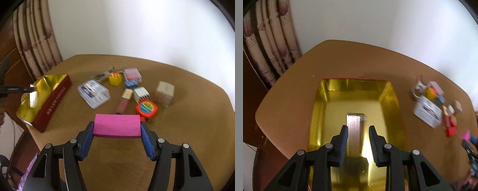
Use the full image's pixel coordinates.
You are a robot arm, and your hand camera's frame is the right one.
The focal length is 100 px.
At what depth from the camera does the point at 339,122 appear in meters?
0.220

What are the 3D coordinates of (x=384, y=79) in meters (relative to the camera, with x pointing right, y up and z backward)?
(0.085, 0.058, -0.334)

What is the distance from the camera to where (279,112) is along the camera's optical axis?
0.710 ft

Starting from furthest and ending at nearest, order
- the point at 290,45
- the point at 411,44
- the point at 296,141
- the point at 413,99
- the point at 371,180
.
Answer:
the point at 290,45 → the point at 411,44 → the point at 413,99 → the point at 296,141 → the point at 371,180

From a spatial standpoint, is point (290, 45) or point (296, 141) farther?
point (290, 45)

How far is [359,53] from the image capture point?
1.407 feet

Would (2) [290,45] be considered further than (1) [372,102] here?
Yes

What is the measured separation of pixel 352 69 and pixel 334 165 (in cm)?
33.1

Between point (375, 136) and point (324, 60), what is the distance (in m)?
0.398

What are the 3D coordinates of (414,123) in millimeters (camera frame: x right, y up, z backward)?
(158, -78, -240)

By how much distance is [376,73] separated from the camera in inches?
13.70

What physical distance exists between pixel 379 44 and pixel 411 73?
25.5cm

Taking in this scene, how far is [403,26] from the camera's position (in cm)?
35.5

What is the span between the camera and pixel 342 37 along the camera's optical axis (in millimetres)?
515

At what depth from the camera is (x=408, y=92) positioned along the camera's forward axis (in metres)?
0.307

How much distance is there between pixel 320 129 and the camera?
20.0 centimetres

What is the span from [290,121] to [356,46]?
46.9cm
